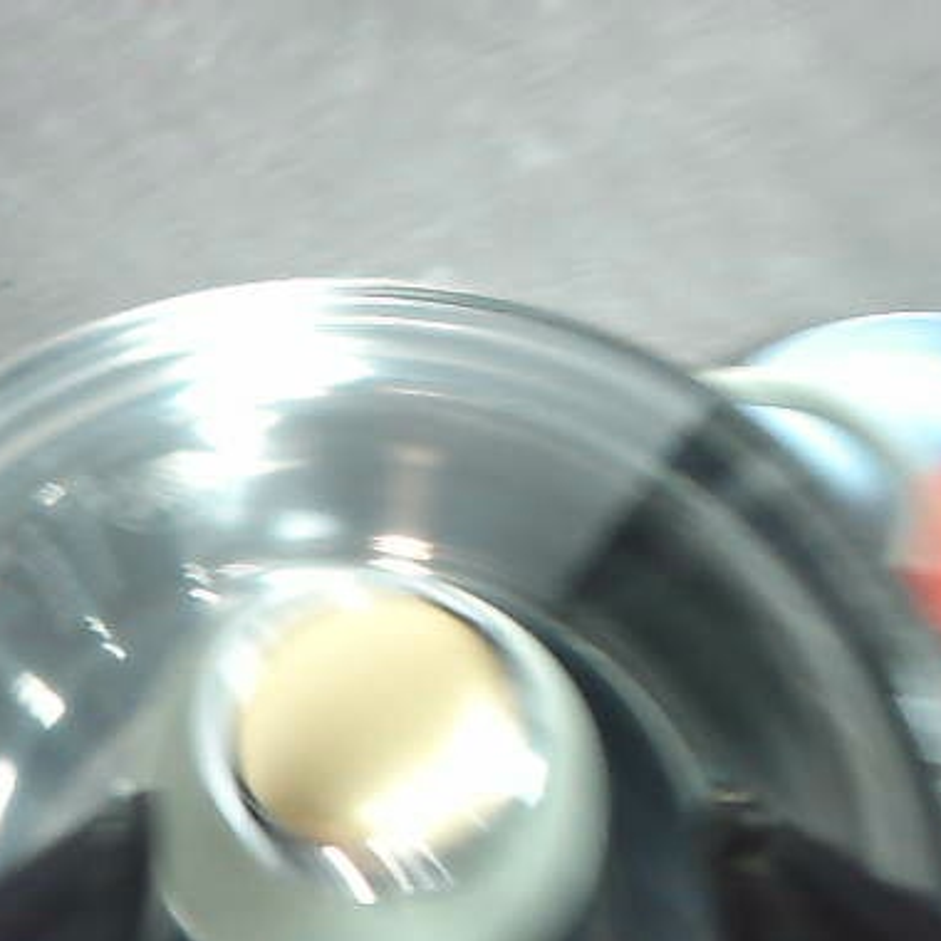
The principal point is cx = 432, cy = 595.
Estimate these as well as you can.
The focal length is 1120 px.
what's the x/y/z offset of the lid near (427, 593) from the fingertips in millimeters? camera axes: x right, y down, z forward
-1, -27, 30
